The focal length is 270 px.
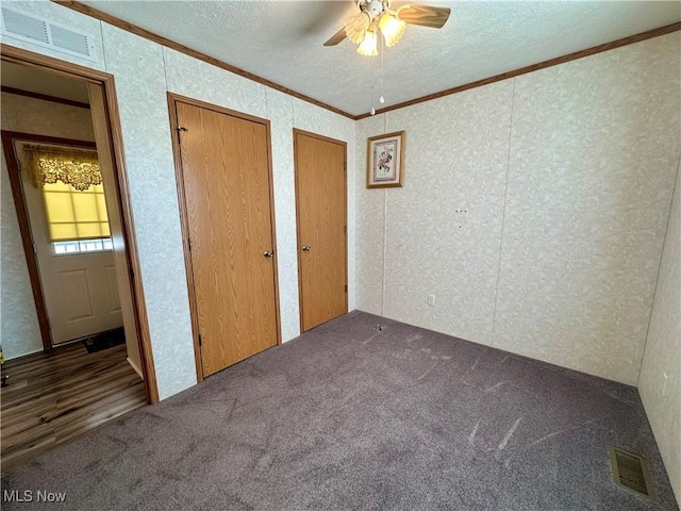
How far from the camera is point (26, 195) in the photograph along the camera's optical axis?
8.46ft

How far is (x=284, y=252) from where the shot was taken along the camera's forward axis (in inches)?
109

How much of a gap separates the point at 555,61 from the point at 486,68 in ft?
1.53

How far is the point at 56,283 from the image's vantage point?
2795 mm

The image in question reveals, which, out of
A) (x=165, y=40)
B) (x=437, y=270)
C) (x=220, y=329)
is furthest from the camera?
(x=437, y=270)

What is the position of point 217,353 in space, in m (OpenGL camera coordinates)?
(-1.04, -0.83, -2.31)

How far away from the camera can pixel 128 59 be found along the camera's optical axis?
1689 mm

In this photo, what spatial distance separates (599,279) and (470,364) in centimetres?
117

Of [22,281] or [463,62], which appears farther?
[22,281]

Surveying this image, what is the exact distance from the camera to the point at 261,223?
2508 mm

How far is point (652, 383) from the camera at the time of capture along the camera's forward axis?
1.72 meters

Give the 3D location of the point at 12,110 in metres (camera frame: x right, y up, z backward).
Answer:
(-2.92, 1.29, -2.43)

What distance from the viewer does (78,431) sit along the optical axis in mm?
1732

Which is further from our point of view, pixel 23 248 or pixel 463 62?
pixel 23 248

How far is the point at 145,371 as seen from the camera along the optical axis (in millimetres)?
1921

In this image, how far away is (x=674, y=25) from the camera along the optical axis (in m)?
1.68

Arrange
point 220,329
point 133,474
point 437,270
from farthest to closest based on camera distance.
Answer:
point 437,270
point 220,329
point 133,474

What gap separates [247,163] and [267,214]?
0.47 m

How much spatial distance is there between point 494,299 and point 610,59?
1944 mm

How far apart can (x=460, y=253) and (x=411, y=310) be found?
0.87 meters

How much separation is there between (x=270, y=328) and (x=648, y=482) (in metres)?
2.62

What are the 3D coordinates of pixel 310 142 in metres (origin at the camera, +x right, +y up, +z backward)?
(-0.32, 1.19, -2.87)

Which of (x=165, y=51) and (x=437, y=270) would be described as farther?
(x=437, y=270)
